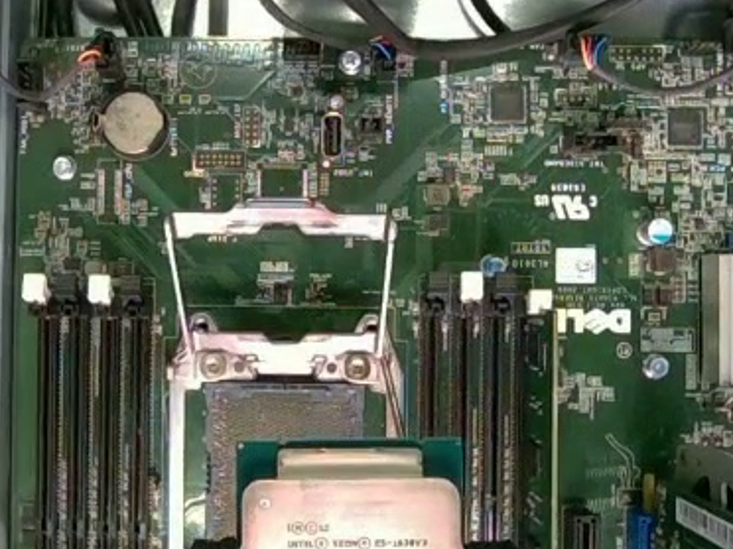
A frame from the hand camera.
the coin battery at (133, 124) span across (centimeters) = 2.2
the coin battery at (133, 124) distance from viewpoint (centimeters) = 25.4
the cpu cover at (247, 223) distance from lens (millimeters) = 256
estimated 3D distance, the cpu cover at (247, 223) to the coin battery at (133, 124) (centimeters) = 4.9
